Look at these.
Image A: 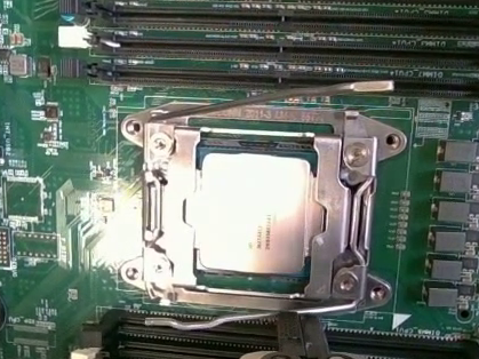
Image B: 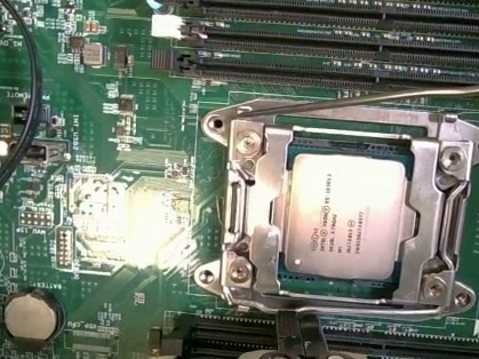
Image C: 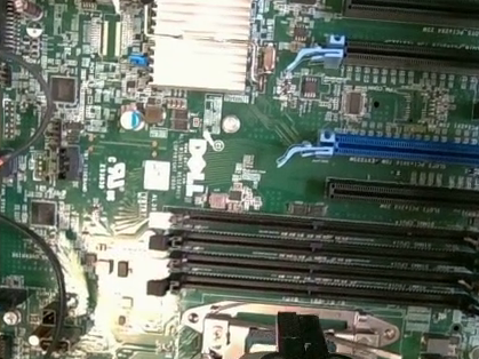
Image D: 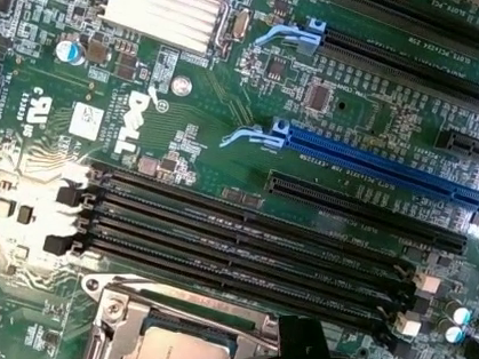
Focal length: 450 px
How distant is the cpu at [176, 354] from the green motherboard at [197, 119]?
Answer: 101 mm
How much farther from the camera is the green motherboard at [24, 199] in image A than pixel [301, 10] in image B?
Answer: 30 mm
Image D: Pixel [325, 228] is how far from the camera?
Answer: 195 mm
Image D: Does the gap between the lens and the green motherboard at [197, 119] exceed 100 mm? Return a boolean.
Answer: true
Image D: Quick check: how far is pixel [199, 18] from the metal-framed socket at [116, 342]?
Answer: 138 mm
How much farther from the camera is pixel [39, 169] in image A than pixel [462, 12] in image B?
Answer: 33 mm
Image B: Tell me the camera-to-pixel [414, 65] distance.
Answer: 148 mm
